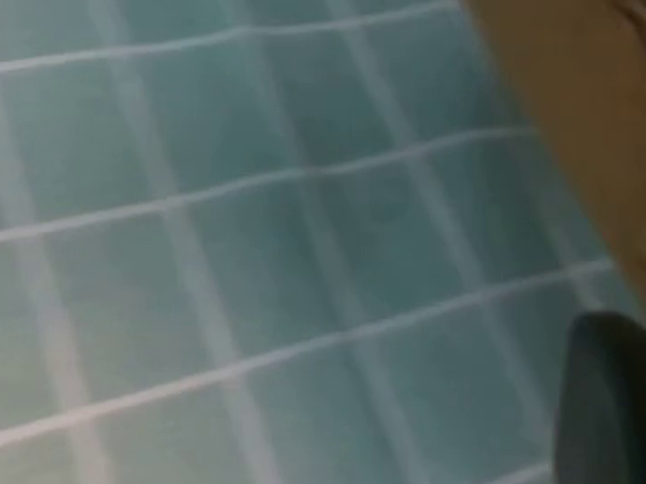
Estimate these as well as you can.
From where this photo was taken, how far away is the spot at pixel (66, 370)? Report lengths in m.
0.252 m
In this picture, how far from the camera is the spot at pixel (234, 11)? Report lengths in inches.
12.8 in
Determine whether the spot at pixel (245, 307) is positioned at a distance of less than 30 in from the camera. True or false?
true
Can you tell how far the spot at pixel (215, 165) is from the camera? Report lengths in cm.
29.7 cm
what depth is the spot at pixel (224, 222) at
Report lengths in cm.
29.0 cm
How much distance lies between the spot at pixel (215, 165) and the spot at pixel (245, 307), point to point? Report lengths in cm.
4.2 cm
